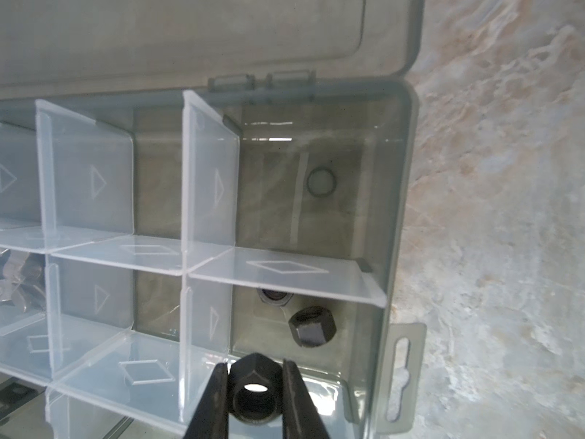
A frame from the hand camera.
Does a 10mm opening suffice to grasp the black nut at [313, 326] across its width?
no
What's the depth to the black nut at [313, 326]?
around 130mm
